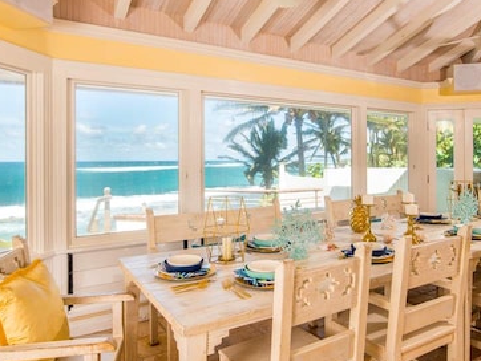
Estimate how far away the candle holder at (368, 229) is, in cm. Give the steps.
Edge pixels: (369, 205), (369, 242)
Physical size ≈ 23.5 cm
Size in pixels = 242 - 205 = 37 px
Focal length ≈ 370 px
Distance from the camera = focal length · physical size / size in pixels = 370 · 23.5 / 37 = 235.0 cm
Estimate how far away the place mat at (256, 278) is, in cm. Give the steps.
Edge pixels: (234, 275), (274, 281)
Physical size ≈ 18.3 cm
Size in pixels = √((274 - 234)² + (281 - 275)²) = 40 px
Distance from the camera = focal length · physical size / size in pixels = 370 · 18.3 / 40 = 169.3 cm
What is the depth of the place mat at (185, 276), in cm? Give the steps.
Edge pixels: (154, 272), (215, 271)
Physical size ≈ 29.5 cm
Size in pixels = √((215 - 154)² + (272 - 271)²) = 61 px
Distance from the camera = focal length · physical size / size in pixels = 370 · 29.5 / 61 = 178.9 cm
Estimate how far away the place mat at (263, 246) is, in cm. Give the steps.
Edge pixels: (245, 244), (281, 247)
Physical size ≈ 21.6 cm
Size in pixels = √((281 - 245)² + (247 - 244)²) = 36 px
Distance from the camera = focal length · physical size / size in pixels = 370 · 21.6 / 36 = 222.0 cm
